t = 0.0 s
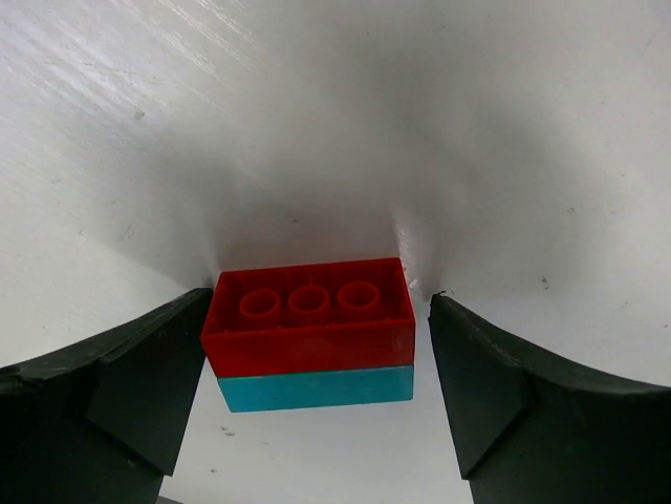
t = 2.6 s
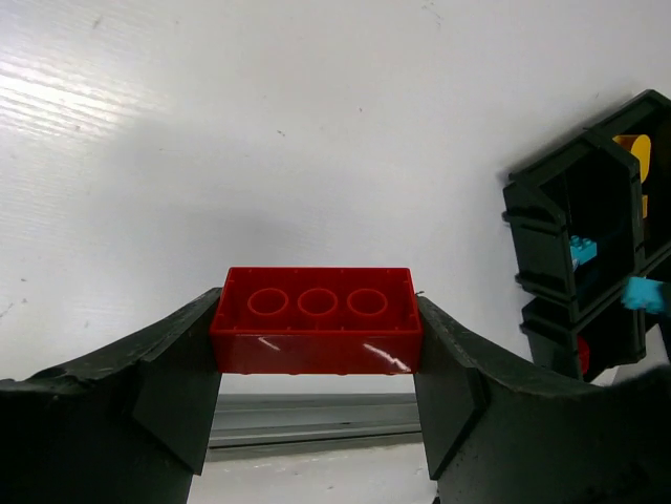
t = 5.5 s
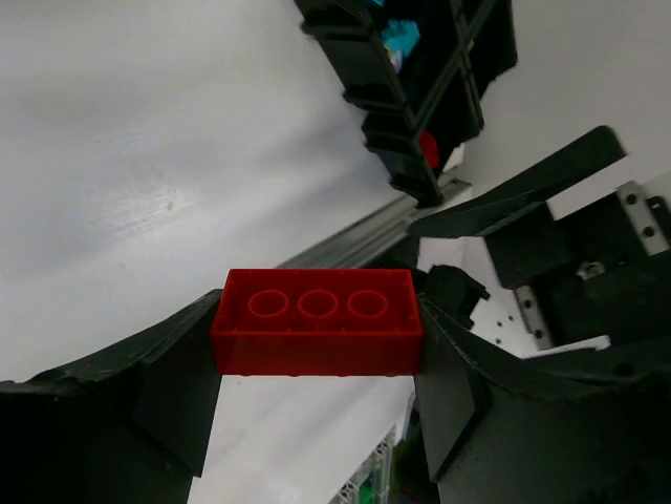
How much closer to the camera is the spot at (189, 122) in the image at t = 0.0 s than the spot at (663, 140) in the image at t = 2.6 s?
39.0 cm

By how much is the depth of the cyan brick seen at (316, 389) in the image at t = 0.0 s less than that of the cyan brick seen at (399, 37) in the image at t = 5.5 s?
29.2 cm

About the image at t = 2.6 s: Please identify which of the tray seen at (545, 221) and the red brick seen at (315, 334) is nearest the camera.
the red brick

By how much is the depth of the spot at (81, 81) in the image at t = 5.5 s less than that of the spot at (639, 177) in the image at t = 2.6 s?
19.3 cm

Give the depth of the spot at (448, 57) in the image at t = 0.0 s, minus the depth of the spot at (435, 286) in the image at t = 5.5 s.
-43.3 cm

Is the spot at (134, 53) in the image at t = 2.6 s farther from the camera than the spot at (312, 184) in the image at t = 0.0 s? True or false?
true

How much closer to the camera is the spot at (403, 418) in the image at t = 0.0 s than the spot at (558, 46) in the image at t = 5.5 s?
40.9 cm

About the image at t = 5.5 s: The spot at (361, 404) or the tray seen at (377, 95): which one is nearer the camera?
the tray seen at (377, 95)

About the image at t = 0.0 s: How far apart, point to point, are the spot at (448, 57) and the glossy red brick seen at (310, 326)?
8.4 cm

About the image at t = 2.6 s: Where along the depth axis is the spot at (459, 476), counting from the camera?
8.7 cm

